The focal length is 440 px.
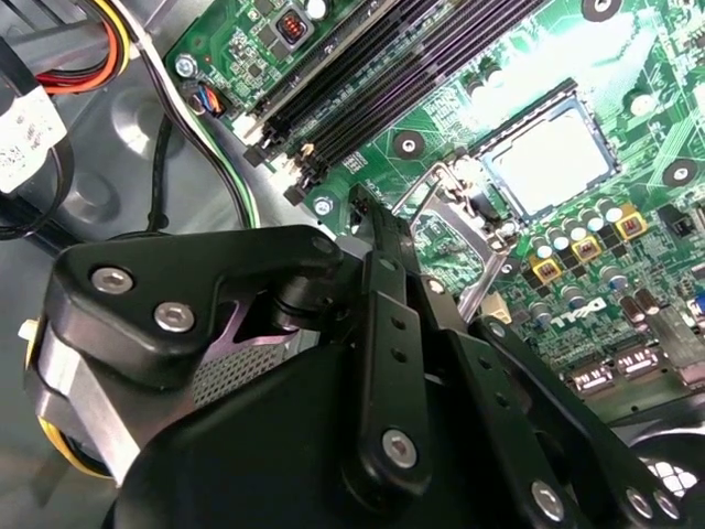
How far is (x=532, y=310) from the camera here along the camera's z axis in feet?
0.707

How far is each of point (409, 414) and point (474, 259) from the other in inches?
5.52

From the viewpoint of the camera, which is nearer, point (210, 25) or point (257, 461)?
point (257, 461)

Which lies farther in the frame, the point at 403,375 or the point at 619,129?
the point at 619,129

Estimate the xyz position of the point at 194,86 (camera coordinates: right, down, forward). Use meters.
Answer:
(-0.054, -0.060, 0.149)

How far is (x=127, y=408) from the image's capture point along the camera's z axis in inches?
2.62

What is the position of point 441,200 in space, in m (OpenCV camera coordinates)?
(0.037, -0.025, 0.180)

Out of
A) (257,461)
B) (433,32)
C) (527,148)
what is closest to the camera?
(257,461)

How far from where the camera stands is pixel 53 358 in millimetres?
73

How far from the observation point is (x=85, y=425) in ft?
0.232

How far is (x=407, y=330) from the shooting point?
0.092 metres

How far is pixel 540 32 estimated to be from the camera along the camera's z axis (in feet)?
0.471

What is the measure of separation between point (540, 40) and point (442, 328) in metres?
0.107

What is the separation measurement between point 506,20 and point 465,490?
0.446 feet

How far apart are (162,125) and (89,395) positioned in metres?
0.140

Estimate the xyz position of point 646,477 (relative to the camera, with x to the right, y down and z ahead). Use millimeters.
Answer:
(58, 42, 85)

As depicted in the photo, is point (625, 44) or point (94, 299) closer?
point (94, 299)

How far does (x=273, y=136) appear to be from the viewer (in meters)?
0.154

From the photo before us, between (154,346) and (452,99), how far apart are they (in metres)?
0.134

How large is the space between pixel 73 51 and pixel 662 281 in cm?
24.6

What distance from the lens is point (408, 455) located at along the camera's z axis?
0.207 feet

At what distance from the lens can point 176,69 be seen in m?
0.155

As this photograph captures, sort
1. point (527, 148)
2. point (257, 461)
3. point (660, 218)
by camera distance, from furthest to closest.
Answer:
point (660, 218) → point (527, 148) → point (257, 461)
